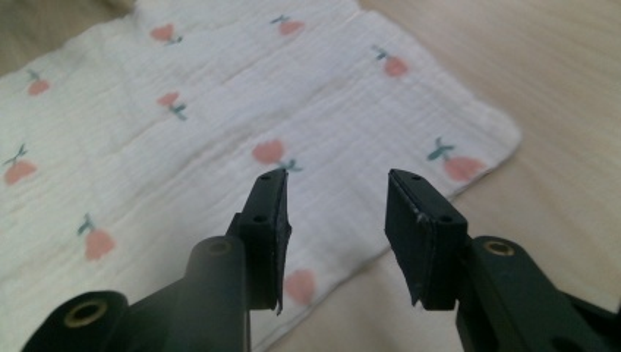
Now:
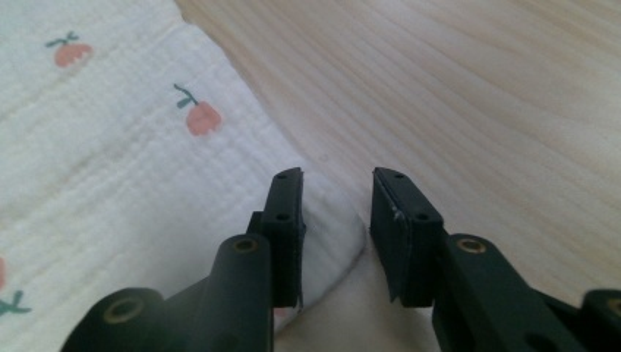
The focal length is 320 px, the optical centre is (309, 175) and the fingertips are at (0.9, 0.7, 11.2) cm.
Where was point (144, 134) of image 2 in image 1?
[356, 74]
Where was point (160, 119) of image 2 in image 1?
[366, 66]
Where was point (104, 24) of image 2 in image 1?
[304, 10]
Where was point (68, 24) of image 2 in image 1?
[277, 10]
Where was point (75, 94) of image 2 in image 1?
[296, 52]
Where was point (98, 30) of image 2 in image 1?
[303, 13]
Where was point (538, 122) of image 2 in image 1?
out of view
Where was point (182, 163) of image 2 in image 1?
[386, 92]
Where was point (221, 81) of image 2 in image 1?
[405, 44]
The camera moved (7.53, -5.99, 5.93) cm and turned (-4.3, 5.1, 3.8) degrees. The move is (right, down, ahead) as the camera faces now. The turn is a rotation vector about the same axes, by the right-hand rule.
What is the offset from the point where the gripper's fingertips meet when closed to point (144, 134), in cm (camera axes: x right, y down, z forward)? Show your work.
Match in image 1: (356, 74)
Lens distortion: small
With the camera's turn undone = (356, 74) rotated by (4.3, -5.1, -3.8) degrees = (320, 46)
Shift in x = 320 - 144 = 176 px
Pixels from centre = 320 - 309 = 11 px
Depth = (focal length * move right - pixels from centre * move ahead) / shift = (320 * 7.53 - 11 * 5.93) / 176 = (2409.6 - 65.23) / 176 = 2344.37 / 176 = 13.3 cm
Right of the camera = (x - centre x) * depth / focal length = (144 - 309) * 13.3 / 320 = -6.9 cm
Down from the camera = (y - centre y) * depth / focal length = (134 - 175) * 13.3 / 320 = -1.7 cm
From the fingertips = (right, down, depth) - fingertips = (-6.9, -1.7, 13.3) - (0.9, 0.7, 11.2) = (-7.8, -2.4, 2.1) cm
Between the fingers? no
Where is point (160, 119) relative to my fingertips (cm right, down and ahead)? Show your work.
Match in image 1: (366, 66)
Lens distortion: small
With the camera's turn undone = (366, 66) rotated by (4.3, -5.1, -3.8) degrees = (330, 37)
Shift in x = 330 - 160 = 170 px
Pixels from centre = 330 - 309 = 21 px
Depth = (focal length * move right - pixels from centre * move ahead) / shift = (320 * 7.53 - 21 * 5.93) / 170 = (2409.6 - 124.53) / 170 = 2285.07 / 170 = 13.4 cm
Right of the camera = (x - centre x) * depth / focal length = (160 - 309) * 13.4 / 320 = -6.2 cm
Down from the camera = (y - centre y) * depth / focal length = (119 - 175) * 13.4 / 320 = -2.3 cm
From the fingertips = (right, down, depth) - fingertips = (-6.2, -2.3, 13.4) - (0.9, 0.7, 11.2) = (-7.1, -3.0, 2.2) cm
Between the fingers? no
